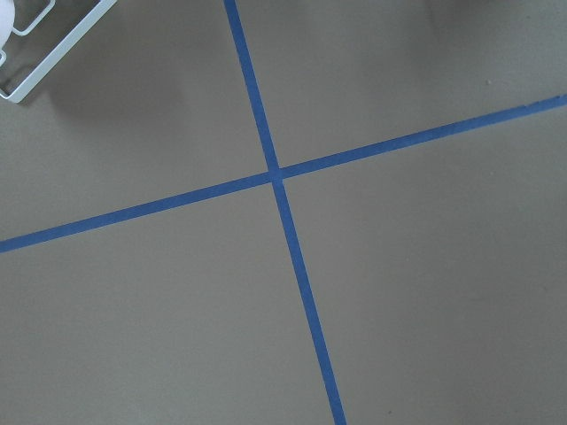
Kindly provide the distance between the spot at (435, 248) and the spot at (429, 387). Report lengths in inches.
The actual distance between the spot at (435, 248) and the spot at (429, 387) is close to 4.9 inches.
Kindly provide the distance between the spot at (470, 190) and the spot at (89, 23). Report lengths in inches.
The actual distance between the spot at (470, 190) and the spot at (89, 23) is close to 14.5 inches.
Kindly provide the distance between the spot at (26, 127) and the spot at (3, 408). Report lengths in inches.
The actual distance between the spot at (26, 127) and the spot at (3, 408) is close to 9.8 inches.
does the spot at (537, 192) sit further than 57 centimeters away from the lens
Nope.
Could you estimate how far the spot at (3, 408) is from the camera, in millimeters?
From the viewpoint of this photo, the spot at (3, 408) is 362 millimeters away.
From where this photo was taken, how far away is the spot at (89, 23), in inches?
In this image, the depth of the spot at (89, 23) is roughly 14.1 inches.
